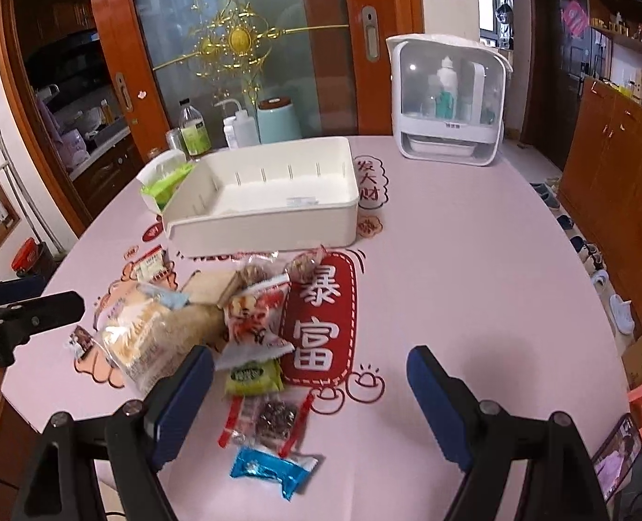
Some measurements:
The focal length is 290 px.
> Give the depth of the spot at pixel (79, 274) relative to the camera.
0.466 meters.
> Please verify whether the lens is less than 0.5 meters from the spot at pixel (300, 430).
Yes.
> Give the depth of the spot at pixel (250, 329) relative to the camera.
0.276 meters.
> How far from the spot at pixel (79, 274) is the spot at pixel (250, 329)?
0.506 meters.
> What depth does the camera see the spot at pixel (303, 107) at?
0.739 meters.
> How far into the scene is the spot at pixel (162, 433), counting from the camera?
0.062 meters.
